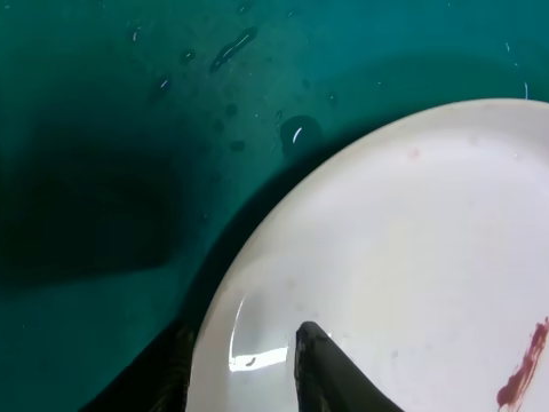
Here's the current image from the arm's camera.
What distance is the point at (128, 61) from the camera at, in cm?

10.4 cm

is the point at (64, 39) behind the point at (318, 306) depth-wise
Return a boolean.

False

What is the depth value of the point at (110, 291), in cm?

11.4 cm

